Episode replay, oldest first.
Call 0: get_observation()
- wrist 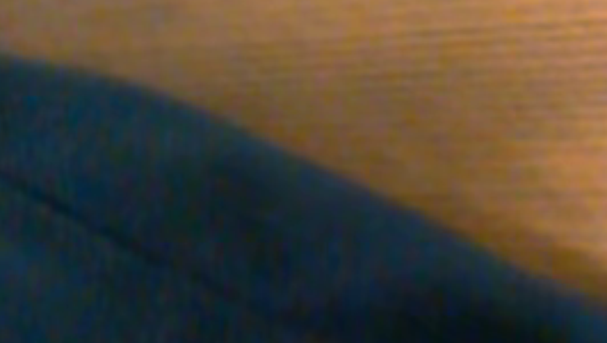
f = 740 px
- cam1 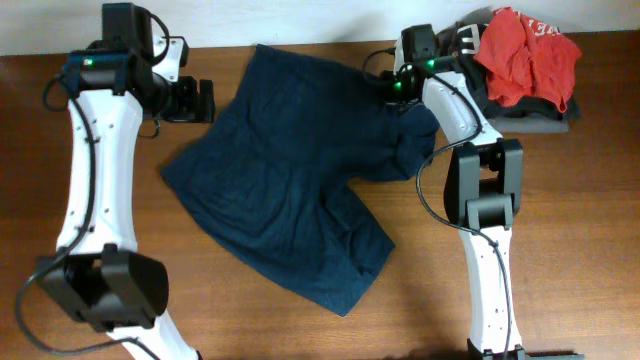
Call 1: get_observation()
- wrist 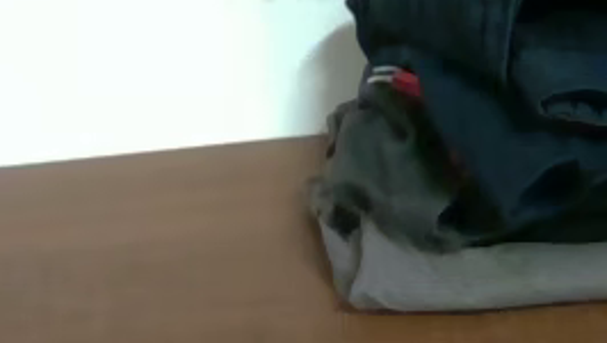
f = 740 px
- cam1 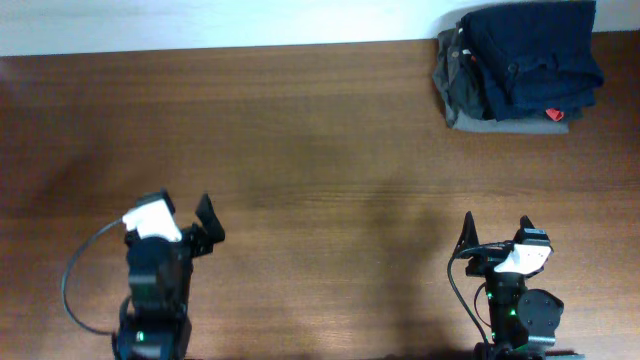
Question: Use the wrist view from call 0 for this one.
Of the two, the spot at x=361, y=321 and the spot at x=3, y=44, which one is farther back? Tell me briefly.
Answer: The spot at x=3, y=44, by depth.

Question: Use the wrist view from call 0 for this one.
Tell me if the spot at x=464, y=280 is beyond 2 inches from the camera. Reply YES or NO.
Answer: YES

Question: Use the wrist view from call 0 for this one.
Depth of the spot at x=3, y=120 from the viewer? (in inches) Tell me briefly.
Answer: Maybe 5.0 inches.

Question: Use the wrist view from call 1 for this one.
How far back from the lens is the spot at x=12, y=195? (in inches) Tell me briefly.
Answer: Depth: 23.3 inches.

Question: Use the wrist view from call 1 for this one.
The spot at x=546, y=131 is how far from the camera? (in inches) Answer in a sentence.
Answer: The spot at x=546, y=131 sits about 13.8 inches away.

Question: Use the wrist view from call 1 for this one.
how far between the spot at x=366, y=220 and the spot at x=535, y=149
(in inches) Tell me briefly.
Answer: Straight line: 4.1 inches.

